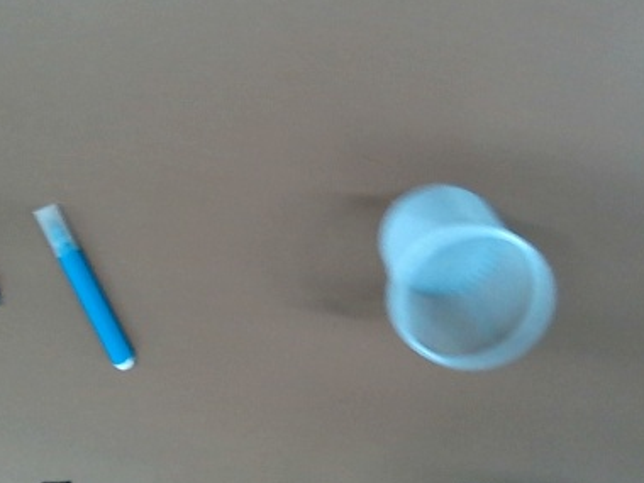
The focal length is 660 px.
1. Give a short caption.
Blue marker and light blue cup
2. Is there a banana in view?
No, there isn't.
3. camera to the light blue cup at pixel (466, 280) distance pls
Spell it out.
four hundred sixty-two millimetres
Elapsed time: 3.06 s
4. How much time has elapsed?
3.06 s
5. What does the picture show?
A blurry view from above of a blue marker and a light blue mesh-like cup on a plain brownish-grey surface.
